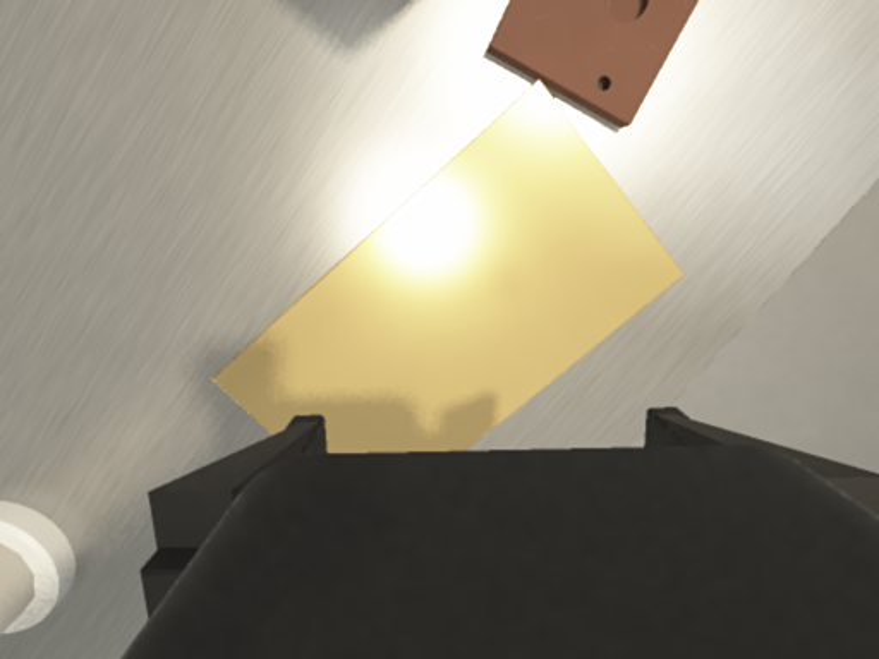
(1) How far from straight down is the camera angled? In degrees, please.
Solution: approximately 15 deg
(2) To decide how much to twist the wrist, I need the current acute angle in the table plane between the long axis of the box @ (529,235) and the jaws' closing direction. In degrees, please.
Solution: approximately 40 deg
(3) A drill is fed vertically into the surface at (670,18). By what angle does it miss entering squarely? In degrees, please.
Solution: approximately 0 deg
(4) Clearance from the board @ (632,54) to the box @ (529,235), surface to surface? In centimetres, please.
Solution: approximately 2 cm
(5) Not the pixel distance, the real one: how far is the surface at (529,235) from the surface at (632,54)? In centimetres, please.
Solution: approximately 13 cm
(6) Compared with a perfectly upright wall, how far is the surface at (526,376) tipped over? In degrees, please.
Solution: approximately 90 deg
